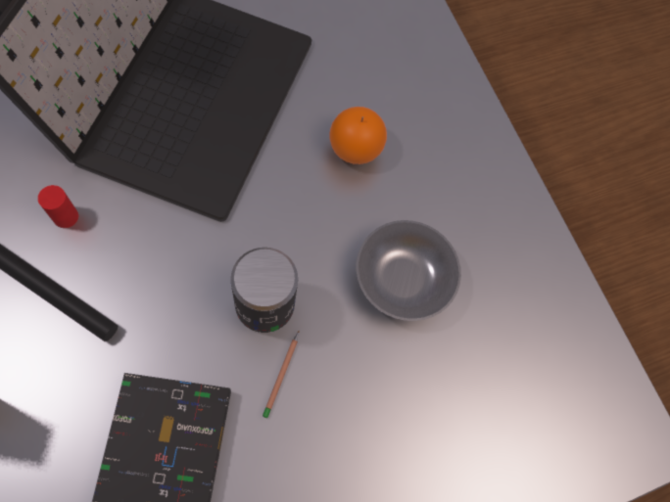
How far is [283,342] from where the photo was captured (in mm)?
803

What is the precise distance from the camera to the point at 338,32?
97.6 cm

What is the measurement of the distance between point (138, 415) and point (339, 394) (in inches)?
9.14

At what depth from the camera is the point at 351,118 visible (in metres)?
0.844

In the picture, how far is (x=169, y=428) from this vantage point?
0.731 meters

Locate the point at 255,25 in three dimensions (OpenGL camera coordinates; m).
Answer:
(-0.117, 0.330, -0.951)

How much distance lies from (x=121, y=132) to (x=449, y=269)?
1.540 ft

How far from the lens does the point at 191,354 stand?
2.583 feet

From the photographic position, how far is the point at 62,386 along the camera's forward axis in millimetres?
760

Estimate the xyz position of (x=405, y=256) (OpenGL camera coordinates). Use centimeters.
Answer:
(9.2, -0.8, -85.4)

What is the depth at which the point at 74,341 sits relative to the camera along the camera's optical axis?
0.780m

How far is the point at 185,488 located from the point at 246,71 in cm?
55.6

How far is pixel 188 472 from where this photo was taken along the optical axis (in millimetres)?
716

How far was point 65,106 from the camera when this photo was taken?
31.79 inches

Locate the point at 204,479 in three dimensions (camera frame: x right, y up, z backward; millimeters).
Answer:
(-143, -250, -715)
